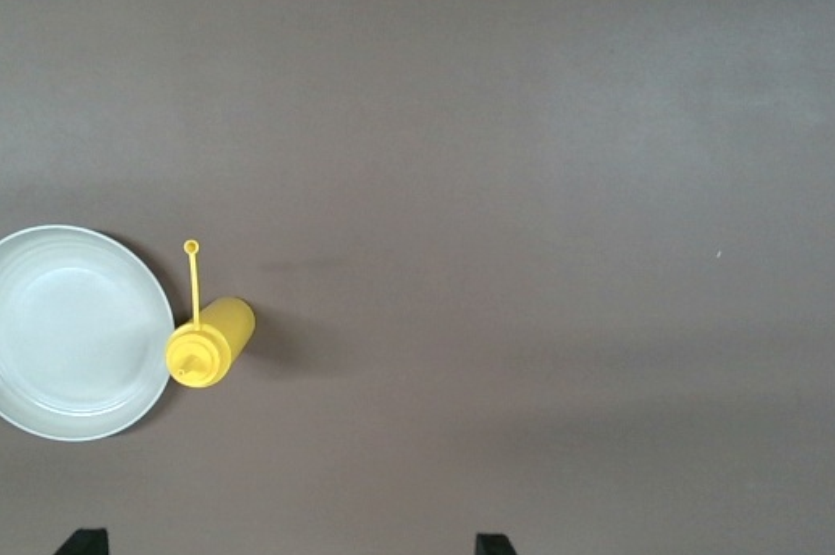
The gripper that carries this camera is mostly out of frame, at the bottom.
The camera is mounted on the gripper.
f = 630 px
Moving forward 41 centimeters along where it's aimed, does the hand stay short of the yellow squeeze bottle @ (202,349)? Yes or no? -> no
Shift the hand to face the yellow squeeze bottle @ (202,349): how much over and up or down (centimetres)? -> left by 8.0 centimeters, up by 0.9 centimeters
